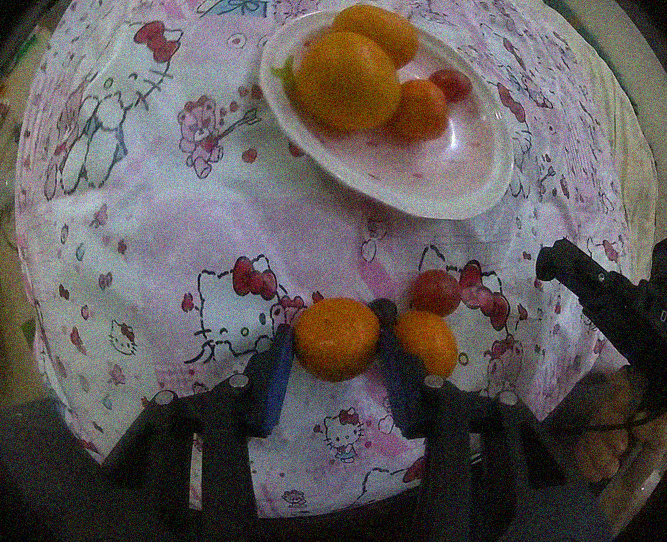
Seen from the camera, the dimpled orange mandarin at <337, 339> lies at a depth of 0.109m.
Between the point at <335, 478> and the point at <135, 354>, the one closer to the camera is the point at <135, 354>.
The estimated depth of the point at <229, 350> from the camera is 0.119m.
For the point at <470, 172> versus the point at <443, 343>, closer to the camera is the point at <443, 343>.
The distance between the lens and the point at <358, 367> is 0.111m.
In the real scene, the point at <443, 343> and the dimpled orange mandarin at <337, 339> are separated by 0.058m, point to point.
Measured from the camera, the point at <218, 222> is 0.120m away.
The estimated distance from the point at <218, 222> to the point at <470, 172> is 0.174m.
